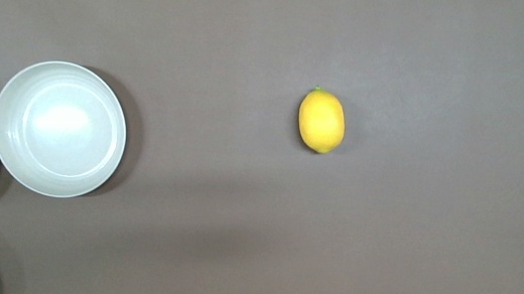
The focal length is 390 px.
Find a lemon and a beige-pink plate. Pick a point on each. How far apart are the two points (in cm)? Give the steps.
Lemon: pixel (320, 119), depth: about 51.4 cm
Beige-pink plate: pixel (60, 130), depth: about 57.4 cm
Difference in the image plane: about 37.8 cm
Depth difference = 57.4 - 51.4 = 6.0 cm
Total distance = sqrt(difference in the image plane^2 + depth difference^2) = sqrt(37.8^2 + 6.0^2) = 38.3 cm
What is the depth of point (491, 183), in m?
0.570
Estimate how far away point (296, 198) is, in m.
0.583
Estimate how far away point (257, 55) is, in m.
0.561
